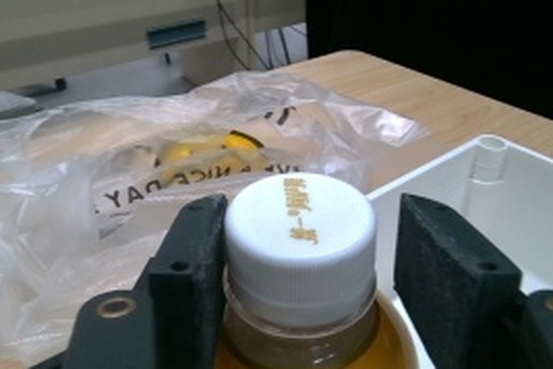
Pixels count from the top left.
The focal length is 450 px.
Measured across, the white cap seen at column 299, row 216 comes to 28 millimetres.
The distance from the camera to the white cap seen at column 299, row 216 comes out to 90 millimetres.
